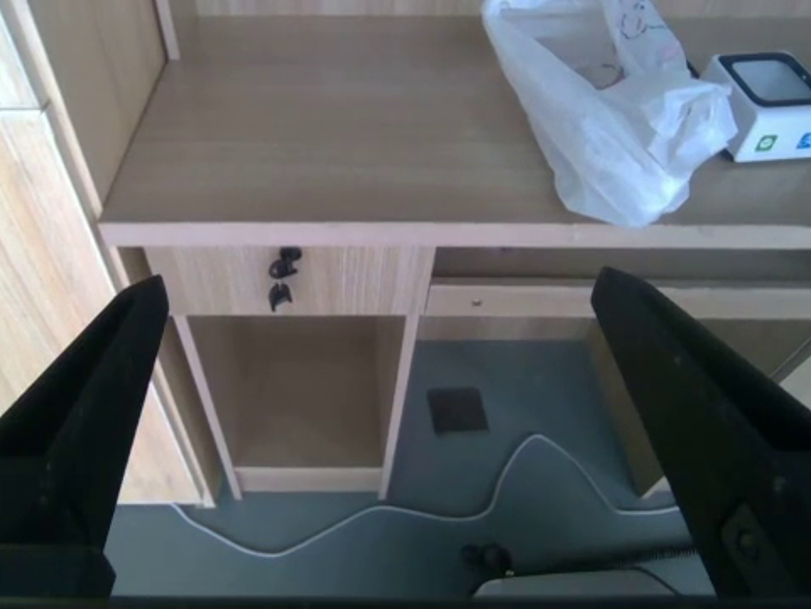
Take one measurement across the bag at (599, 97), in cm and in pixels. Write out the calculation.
Physical span ≈ 15.5 cm
Edge pixels: (532, 128), (685, 59)
Apparent span = √((685 - 532)² + (128 - 59)²) = 168 px
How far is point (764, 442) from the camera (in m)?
0.079
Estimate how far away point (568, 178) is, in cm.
50.0
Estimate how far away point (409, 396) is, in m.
1.131
